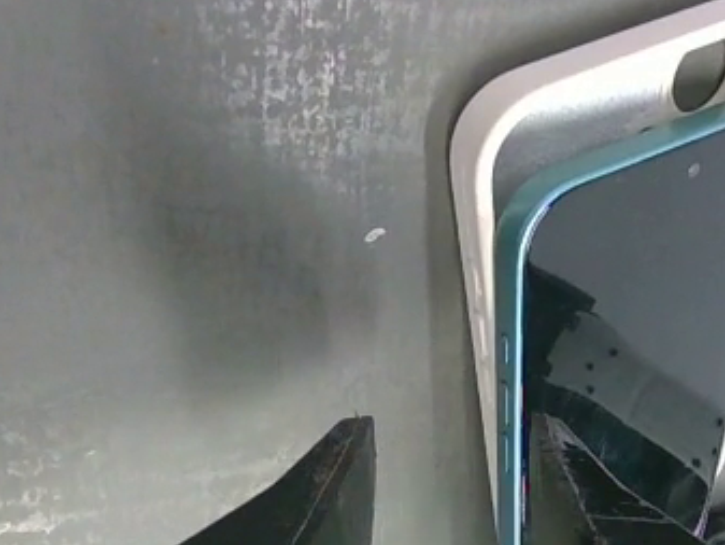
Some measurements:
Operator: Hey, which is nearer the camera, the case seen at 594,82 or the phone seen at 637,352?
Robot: That's the case.
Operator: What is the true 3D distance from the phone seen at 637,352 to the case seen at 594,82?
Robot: The distance is about 2.4 inches.
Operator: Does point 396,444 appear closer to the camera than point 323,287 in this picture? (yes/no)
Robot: No.
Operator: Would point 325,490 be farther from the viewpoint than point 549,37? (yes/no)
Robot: No.
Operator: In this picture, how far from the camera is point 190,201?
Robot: Around 5.3 inches.
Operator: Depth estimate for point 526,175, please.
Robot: The camera is 6.2 inches from point 526,175.
